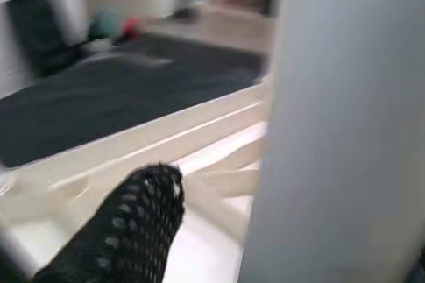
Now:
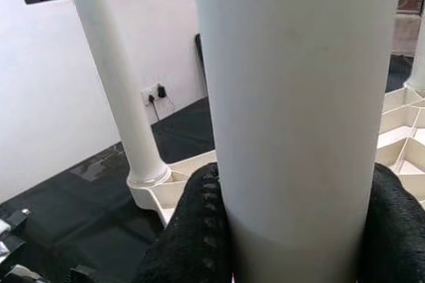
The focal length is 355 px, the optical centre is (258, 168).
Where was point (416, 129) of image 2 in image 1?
hidden
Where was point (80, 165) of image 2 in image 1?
out of view
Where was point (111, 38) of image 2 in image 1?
out of view
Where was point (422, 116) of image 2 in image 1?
hidden
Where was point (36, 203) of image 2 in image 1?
out of view
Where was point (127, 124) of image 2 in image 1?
out of view
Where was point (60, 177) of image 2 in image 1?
out of view
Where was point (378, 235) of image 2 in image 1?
on the gripper
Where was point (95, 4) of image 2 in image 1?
out of view
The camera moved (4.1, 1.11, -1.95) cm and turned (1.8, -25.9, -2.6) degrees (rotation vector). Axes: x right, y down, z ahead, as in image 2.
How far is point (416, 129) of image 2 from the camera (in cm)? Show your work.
Same point in image 1: hidden, so can't triangulate
Depth ~ 47.5 cm
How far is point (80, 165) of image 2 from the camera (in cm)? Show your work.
Same point in image 1: out of view, so can't triangulate
Depth ~ 51.8 cm
